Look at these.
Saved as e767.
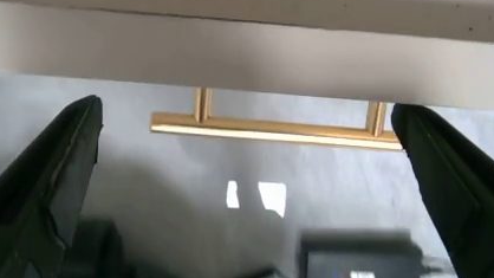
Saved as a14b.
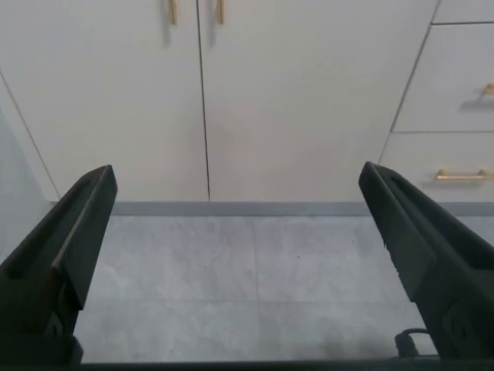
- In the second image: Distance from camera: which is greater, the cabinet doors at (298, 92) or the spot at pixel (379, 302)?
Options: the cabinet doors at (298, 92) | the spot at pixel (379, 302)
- the spot at pixel (379, 302)
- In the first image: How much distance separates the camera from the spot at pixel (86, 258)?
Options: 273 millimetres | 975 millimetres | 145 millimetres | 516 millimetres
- 516 millimetres
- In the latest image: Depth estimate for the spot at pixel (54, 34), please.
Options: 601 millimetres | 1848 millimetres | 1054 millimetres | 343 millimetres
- 601 millimetres
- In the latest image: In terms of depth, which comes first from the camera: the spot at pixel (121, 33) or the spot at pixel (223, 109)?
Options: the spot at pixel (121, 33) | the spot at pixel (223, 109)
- the spot at pixel (121, 33)
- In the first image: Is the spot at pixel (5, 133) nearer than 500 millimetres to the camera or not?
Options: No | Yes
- No
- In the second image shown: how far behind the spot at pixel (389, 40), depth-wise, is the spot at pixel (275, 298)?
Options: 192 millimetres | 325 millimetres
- 192 millimetres
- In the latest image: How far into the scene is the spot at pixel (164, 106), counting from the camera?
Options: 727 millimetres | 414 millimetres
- 727 millimetres
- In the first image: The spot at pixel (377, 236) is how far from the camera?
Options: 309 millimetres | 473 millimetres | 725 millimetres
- 725 millimetres
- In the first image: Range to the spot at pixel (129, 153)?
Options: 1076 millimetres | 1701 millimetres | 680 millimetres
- 680 millimetres
